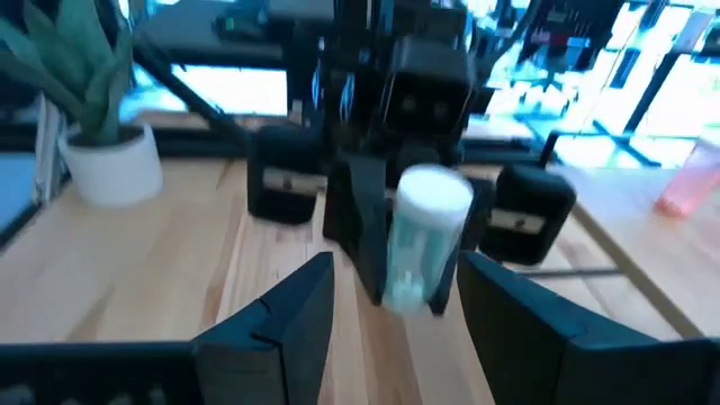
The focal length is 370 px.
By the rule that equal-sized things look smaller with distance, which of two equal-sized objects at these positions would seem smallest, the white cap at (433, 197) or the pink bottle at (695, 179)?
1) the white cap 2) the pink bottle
2
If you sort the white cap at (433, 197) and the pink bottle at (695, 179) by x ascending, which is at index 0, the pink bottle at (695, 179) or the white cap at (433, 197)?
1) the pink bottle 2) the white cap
2
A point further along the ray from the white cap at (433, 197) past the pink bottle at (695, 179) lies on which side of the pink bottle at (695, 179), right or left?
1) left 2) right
2
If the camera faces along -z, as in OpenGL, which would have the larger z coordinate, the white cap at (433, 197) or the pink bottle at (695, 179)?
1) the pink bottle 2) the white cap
2
